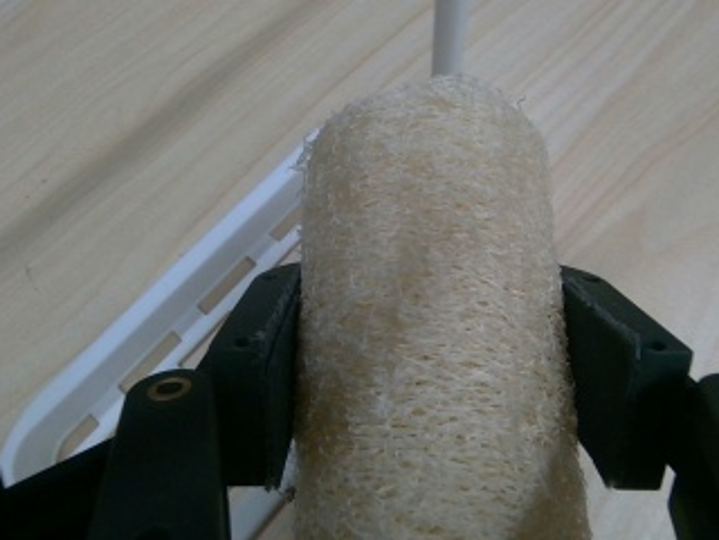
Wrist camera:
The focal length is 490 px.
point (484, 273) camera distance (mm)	63
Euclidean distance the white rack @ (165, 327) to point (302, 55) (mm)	114
